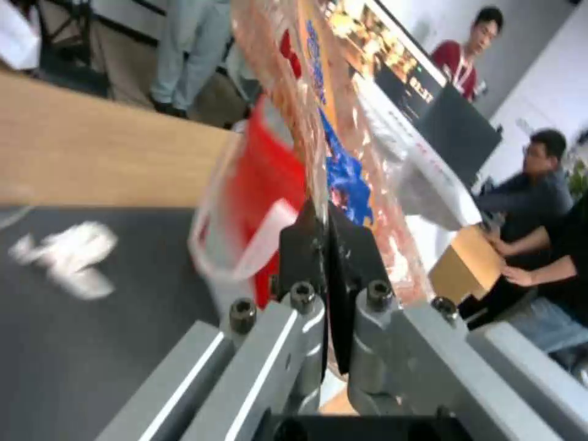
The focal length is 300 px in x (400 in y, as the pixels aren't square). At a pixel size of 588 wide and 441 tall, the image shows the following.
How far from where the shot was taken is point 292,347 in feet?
0.279

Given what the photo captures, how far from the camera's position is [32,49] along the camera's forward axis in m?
1.409

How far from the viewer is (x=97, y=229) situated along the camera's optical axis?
0.429 m

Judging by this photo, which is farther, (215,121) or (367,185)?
(215,121)

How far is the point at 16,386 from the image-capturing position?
0.974 ft

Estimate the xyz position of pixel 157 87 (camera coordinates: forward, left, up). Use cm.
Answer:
(206.0, 95.6, 69.5)

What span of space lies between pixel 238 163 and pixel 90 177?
320 mm

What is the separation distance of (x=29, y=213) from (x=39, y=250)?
55 mm

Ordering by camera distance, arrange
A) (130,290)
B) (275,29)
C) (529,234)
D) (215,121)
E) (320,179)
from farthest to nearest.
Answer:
(215,121) → (529,234) → (130,290) → (275,29) → (320,179)

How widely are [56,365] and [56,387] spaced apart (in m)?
0.019

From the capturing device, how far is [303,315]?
0.095m

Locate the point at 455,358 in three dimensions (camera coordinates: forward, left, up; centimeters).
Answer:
(7.1, -3.9, -2.5)

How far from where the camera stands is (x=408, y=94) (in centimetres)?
139.1

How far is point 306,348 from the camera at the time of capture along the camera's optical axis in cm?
9.5

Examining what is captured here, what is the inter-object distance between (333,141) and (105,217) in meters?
0.438

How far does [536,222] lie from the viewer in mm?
1817

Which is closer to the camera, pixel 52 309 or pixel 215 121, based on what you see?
pixel 52 309

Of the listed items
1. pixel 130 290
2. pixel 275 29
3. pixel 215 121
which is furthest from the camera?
pixel 215 121

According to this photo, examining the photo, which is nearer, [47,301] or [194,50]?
[47,301]

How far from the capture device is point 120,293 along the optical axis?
0.411 meters

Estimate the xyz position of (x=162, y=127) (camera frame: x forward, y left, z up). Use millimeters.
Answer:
(694, 308, 164)

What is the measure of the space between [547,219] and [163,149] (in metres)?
2.139

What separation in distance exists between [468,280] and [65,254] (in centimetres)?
155.3
